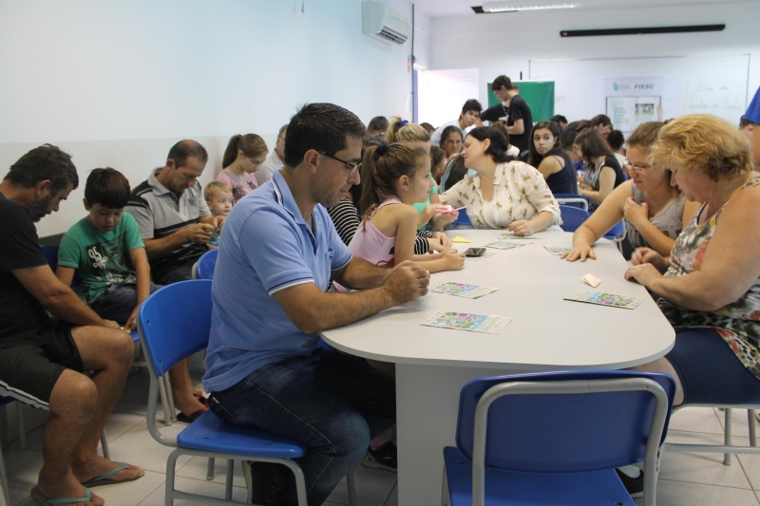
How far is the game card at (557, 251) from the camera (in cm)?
262.1
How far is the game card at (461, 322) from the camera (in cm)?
162.8
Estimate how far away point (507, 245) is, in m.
2.770
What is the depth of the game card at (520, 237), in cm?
304.2
